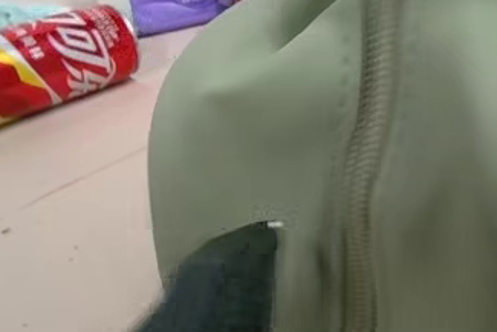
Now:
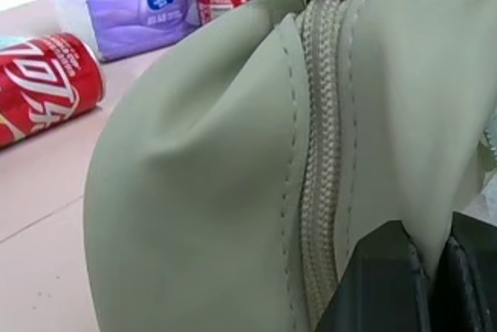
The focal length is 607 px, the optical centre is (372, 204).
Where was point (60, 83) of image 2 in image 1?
[99, 53]
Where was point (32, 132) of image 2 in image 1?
[69, 98]
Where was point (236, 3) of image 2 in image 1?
out of view
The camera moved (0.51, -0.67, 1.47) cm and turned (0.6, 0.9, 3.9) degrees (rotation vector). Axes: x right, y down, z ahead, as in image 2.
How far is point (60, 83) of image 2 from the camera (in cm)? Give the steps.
In image 1: (99, 53)
Lens distortion: small
With the camera's turn undone = (99, 53) rotated by (-0.6, -0.9, -3.9) degrees = (79, 78)
Parallax in x = 79 − 60 = 19 px
Pixels from centre = 79 − 372 = -293 px
Depth = (focal length × move right − pixels from centre × move ahead) ÷ parallax = (607 × 0.51 − (-293) × 1.47) ÷ 19 = (309.57 − (-430.71)) ÷ 19 = 740.28 ÷ 19 = 39.0 cm
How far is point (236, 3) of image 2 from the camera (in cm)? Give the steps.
In image 1: out of view, so can't triangulate
Depth by eye ≈ 48.9 cm
